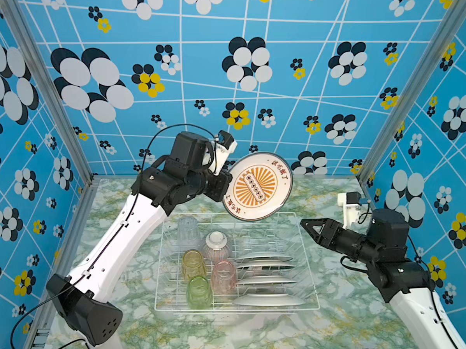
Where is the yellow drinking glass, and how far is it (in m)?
(192, 262), 0.936 m
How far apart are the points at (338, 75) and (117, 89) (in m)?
0.73
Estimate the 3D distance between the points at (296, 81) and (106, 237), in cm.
79.7
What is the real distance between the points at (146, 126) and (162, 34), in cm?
33.1
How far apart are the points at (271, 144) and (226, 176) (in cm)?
60.0
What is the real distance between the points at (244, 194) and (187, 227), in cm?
24.7
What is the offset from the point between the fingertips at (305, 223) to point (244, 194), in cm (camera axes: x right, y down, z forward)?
-15.3, -7.4, 2.4
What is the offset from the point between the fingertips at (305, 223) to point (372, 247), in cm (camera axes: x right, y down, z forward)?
9.4, 4.0, -14.2
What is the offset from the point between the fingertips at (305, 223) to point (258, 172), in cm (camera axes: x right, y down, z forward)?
-12.0, -13.0, 0.2
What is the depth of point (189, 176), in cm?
57.3
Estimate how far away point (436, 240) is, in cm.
86.6
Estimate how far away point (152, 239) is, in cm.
103.5
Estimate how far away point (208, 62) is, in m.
0.91
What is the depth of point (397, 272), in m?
0.53
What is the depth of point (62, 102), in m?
1.00
